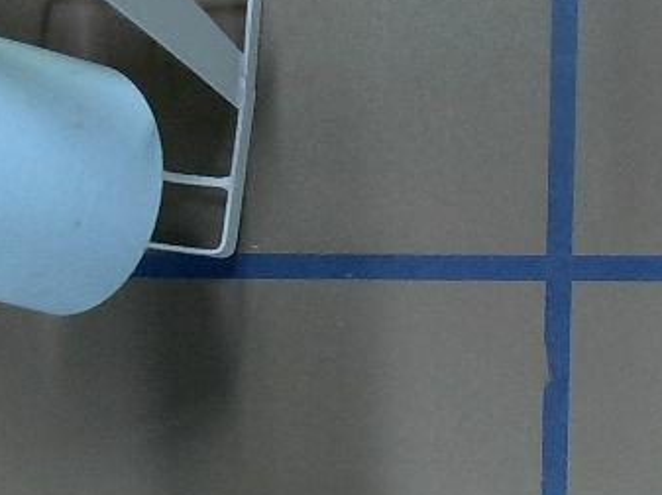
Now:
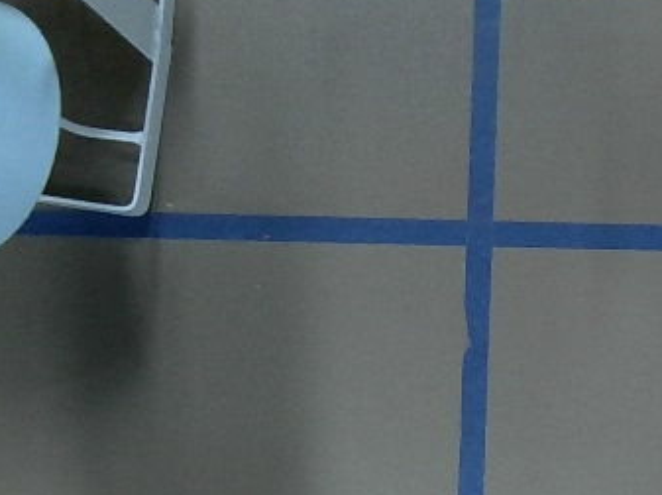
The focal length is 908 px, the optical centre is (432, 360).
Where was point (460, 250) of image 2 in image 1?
[539, 285]
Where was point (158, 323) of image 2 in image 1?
[245, 361]
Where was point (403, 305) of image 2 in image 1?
[484, 340]
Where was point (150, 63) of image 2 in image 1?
[236, 110]
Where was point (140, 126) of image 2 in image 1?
[227, 172]
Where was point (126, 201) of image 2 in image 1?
[214, 244]
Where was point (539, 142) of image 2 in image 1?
[617, 176]
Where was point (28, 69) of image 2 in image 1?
[132, 132]
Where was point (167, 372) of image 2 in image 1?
[255, 408]
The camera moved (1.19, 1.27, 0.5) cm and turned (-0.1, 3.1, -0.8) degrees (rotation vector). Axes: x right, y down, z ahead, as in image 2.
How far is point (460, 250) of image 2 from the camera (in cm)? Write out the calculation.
Match in image 1: (539, 285)
Lens distortion: small
With the camera's turn undone = (539, 285) rotated by (0.1, -3.1, 0.8) degrees = (491, 285)
Disparity in y = 285 − 250 = 35 px
Pixels from centre = 285 − 360 = -75 px
Depth = (focal length × move down − pixels from centre × move ahead) / disparity = (908 × 1.27 − (-75) × 0.5) / 35 = (1153.16 − (-37.5)) / 35 = 1190.66 / 35 = 34.0 cm
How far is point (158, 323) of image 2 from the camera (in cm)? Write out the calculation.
Match in image 1: (245, 361)
Lens distortion: small
With the camera's turn undone = (245, 361) rotated by (0.1, -3.1, 0.8) degrees = (193, 356)
Disparity in x = 193 − 158 = 35 px
Pixels from centre = 193 − 432 = -239 px
Depth = (focal length × move right − pixels from centre × move ahead) / disparity = (908 × 1.19 − (-239) × 0.5) / 35 = (1080.52 − (-119.5)) / 35 = 1200.02 / 35 = 34.3 cm
